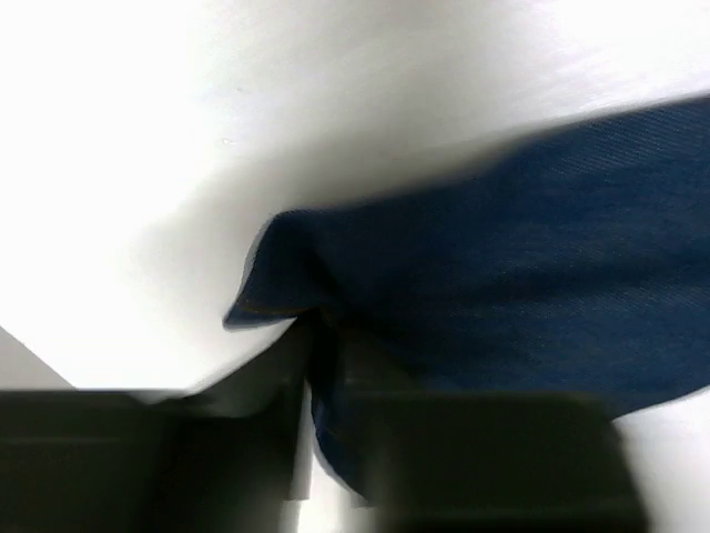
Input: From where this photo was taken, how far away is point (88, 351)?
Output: Approximately 191 millimetres.
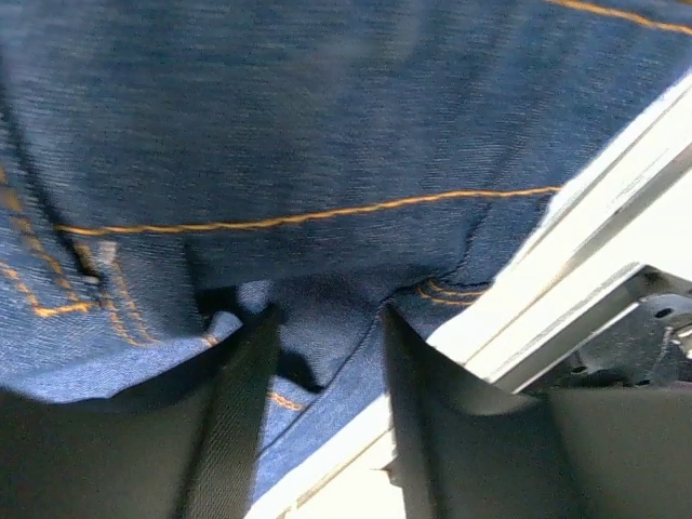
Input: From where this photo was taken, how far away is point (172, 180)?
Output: Approximately 99 millimetres.
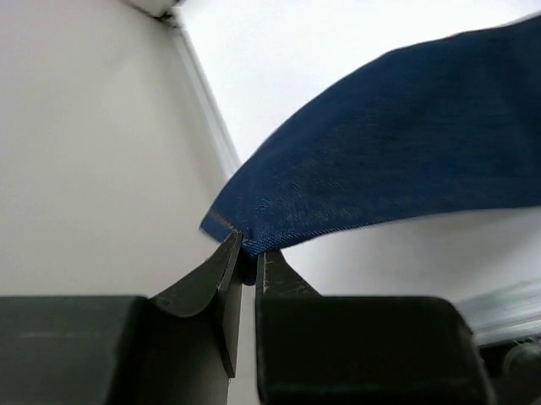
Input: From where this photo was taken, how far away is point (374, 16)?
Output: Approximately 444 millimetres.
